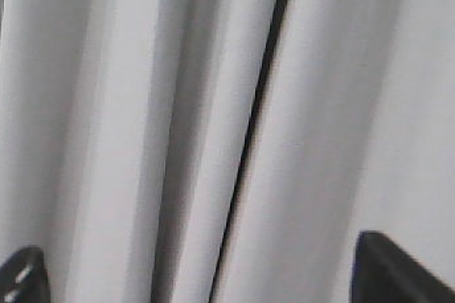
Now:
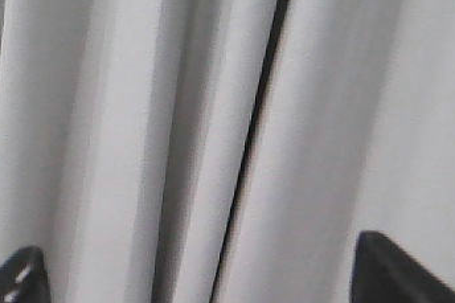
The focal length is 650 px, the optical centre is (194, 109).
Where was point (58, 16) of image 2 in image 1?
[57, 15]
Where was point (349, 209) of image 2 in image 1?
[349, 208]
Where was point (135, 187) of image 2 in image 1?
[134, 186]
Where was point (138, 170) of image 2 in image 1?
[137, 169]
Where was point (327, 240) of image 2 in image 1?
[326, 238]
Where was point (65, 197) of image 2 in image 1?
[64, 197]
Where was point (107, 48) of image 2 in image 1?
[106, 47]
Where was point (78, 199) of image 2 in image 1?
[77, 198]
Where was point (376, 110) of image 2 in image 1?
[375, 109]
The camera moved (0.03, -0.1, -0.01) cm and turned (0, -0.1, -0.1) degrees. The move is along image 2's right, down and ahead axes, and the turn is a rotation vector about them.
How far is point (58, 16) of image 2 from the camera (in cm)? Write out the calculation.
Match in image 1: (57, 15)
Lens distortion: small
With the camera's turn undone = (57, 15) rotated by (0, 0.1, 0.1) degrees = (58, 15)
Disparity in y = 15 - 16 = -1 px, too small to triangulate
Depth by eye ≈ 63.9 cm
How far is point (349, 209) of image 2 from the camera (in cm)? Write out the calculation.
Match in image 1: (349, 208)
Lens distortion: small
With the camera's turn undone = (349, 208) rotated by (0, 0.1, 0.1) degrees = (350, 208)
Disparity in x = 350 - 349 = 1 px, too small to triangulate
Depth by eye ≈ 66.1 cm
